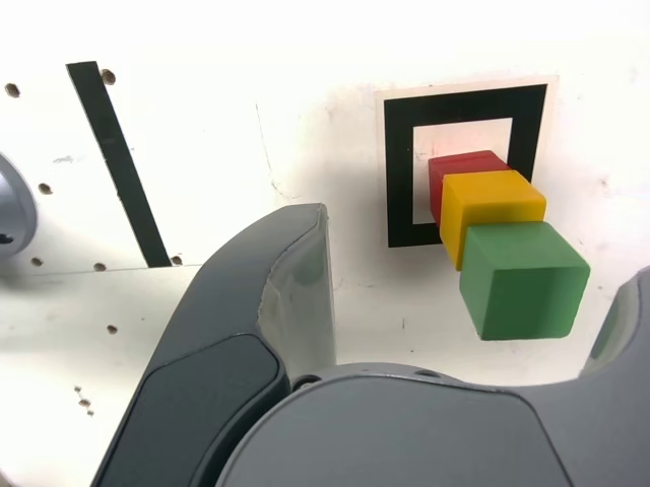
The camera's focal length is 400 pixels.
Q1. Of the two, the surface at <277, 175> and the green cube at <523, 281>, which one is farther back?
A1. The surface at <277, 175>

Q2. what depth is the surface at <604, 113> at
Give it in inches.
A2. 9.5 in

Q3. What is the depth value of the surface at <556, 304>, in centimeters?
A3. 16.7 cm

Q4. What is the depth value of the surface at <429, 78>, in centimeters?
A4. 23.6 cm

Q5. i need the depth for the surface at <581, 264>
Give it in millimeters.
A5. 158 mm

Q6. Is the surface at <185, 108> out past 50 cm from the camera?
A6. No

